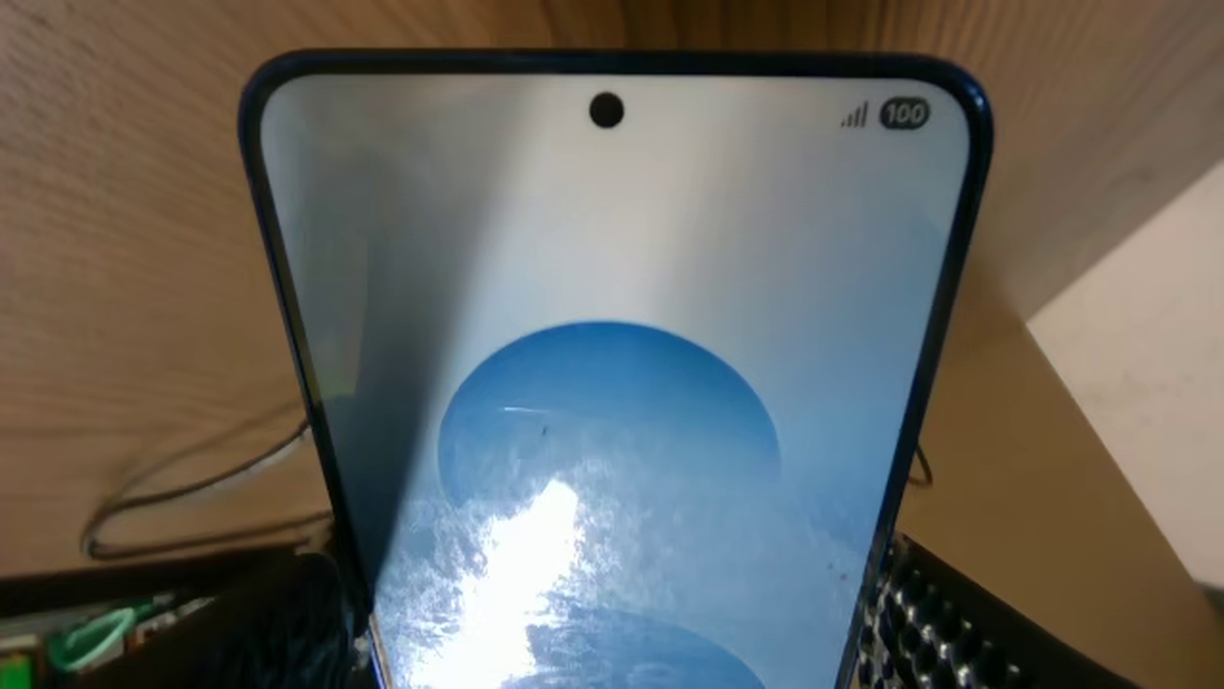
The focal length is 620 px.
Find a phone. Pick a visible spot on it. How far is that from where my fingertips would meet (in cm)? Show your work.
Where the fingertips would meet: at (610, 564), depth ~ 9.5 cm
Phone: at (618, 249), depth ~ 7.4 cm
Ahead = object depth - fingertip depth = 7.4 - 9.5 = -2.1 cm
Right of the fingertips ~ 0.1 cm
Down from the fingertips ~ -4.5 cm
Straight-line distance = sqrt(ahead**2 + right**2 + down**2) = sqrt((-2.1)**2 + 0.1**2 + (-4.5)**2) = 5.0 cm
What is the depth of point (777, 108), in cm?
6.7
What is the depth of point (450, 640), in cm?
10.0
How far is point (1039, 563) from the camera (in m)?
0.78
